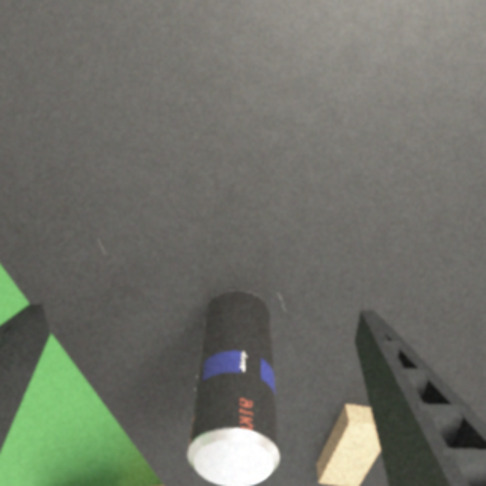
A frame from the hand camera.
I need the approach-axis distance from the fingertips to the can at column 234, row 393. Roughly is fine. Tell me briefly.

About 82 millimeters, forward only.

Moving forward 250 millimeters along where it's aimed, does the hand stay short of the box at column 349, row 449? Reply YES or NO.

NO.

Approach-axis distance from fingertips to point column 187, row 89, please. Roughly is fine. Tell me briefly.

184 millimeters ahead.

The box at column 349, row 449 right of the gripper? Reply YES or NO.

YES.

